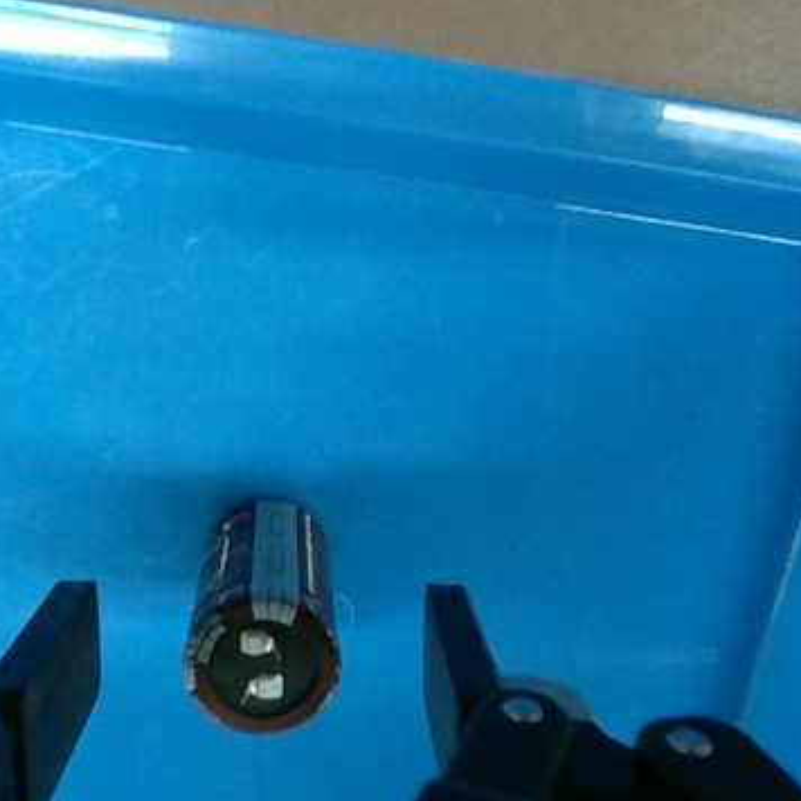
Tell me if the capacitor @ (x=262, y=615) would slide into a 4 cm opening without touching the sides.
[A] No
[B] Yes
B
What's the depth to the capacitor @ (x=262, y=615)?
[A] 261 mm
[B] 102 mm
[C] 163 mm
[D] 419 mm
C
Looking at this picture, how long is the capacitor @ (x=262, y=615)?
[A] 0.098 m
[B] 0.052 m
B
